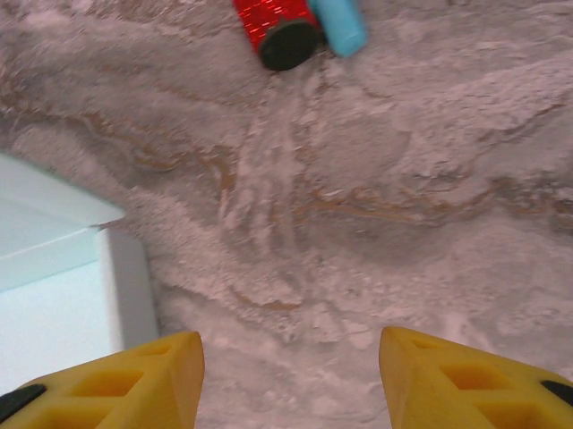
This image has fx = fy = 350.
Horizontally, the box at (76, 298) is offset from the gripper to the left.
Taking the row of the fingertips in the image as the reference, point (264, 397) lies below it.
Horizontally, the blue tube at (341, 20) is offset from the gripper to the right.
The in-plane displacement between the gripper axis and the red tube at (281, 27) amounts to 0.4 cm left and 8.3 cm up.
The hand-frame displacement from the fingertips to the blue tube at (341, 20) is 3.0 cm right, 8.8 cm up and 15.2 cm forward.
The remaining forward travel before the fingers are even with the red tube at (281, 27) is 14.0 cm.
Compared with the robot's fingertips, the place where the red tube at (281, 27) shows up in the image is higher.
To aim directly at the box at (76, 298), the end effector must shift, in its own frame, down.
